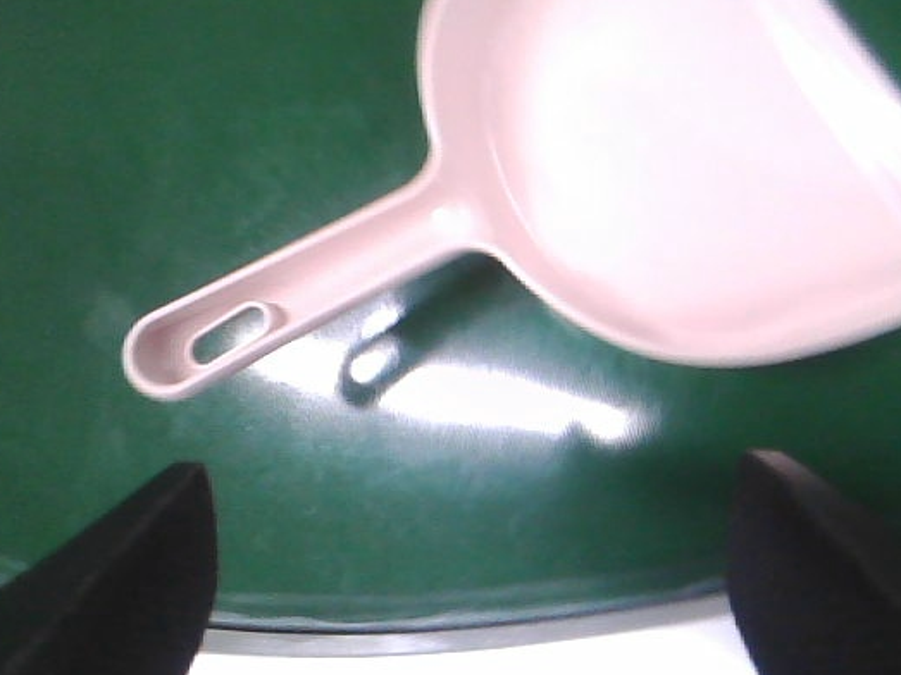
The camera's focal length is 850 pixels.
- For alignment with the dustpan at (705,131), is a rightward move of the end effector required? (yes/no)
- yes
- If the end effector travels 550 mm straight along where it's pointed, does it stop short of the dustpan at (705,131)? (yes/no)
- no
